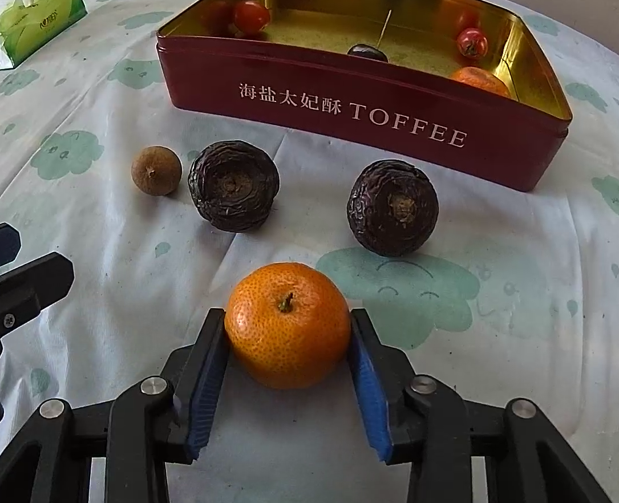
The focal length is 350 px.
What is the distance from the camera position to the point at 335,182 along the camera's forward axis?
0.167 meters

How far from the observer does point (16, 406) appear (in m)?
0.101

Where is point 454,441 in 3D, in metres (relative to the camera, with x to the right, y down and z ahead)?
(0.030, 0.039, 0.060)

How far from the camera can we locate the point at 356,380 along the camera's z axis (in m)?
0.101

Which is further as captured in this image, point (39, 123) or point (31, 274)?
point (39, 123)

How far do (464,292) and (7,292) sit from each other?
0.174 m

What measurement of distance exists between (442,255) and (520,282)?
0.135ft

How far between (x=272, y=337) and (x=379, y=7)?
298 mm

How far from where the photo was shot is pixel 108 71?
225 millimetres

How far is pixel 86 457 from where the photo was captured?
0.060m

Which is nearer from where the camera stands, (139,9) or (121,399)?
(121,399)

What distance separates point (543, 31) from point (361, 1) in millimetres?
278

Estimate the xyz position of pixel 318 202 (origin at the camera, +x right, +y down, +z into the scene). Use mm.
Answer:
(4, -22, 160)

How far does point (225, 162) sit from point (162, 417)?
10.0 cm

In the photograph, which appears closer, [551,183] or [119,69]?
[551,183]

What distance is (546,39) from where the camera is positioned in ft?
0.997

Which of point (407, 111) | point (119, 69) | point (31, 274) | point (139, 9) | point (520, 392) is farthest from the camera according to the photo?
point (139, 9)

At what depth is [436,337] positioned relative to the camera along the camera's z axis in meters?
0.129

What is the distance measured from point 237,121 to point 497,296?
16.4 cm

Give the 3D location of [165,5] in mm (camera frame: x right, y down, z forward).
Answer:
(-162, -282, 305)

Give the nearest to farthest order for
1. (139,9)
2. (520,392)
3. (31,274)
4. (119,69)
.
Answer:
(31,274) < (520,392) < (119,69) < (139,9)

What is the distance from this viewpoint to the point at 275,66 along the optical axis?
0.508 feet

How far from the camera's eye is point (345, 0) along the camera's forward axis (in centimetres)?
25.8
